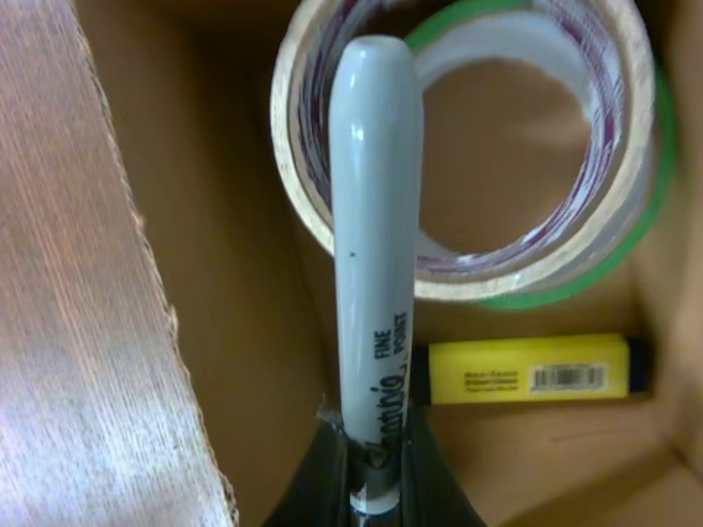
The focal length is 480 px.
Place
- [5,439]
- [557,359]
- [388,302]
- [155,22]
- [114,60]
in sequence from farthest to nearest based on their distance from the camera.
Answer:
[5,439]
[557,359]
[155,22]
[114,60]
[388,302]

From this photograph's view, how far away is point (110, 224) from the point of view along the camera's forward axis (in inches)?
8.55

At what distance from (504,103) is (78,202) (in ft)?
0.615

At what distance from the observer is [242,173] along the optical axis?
6.57 inches

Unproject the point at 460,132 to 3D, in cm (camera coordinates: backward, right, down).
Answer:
(-18.2, 4.3, -5.1)

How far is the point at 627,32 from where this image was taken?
10.1cm

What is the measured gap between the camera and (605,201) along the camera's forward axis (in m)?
0.108

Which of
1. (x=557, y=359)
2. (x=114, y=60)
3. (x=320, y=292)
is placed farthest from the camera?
(x=320, y=292)

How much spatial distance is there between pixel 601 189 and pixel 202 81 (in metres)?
0.119

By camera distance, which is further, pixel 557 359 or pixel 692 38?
pixel 557 359

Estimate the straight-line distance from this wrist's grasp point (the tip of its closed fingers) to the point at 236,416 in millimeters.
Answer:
47

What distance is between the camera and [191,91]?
13.9cm

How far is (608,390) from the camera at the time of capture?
17.6 centimetres

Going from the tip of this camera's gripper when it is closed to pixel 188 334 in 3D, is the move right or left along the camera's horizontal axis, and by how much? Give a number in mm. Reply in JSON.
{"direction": "left", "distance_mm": 43}

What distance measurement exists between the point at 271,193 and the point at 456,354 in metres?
0.098

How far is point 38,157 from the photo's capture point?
217 mm

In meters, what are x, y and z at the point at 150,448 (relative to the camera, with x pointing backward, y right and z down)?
(-0.236, -0.098, 0.090)

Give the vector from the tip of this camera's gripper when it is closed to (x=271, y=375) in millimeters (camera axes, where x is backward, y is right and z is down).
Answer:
(-58, -30, 1)

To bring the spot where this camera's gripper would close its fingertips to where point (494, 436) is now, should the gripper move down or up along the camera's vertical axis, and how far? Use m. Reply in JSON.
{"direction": "down", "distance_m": 0.041}

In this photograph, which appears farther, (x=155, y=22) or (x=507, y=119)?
(x=507, y=119)

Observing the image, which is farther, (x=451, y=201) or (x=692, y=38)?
(x=451, y=201)

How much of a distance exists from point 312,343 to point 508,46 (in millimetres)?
135

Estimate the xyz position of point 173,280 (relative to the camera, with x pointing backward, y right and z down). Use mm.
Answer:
(-111, -40, 4)

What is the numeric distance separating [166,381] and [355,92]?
212 millimetres

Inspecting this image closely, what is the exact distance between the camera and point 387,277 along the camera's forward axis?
0.061 meters

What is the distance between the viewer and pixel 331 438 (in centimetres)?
7.9
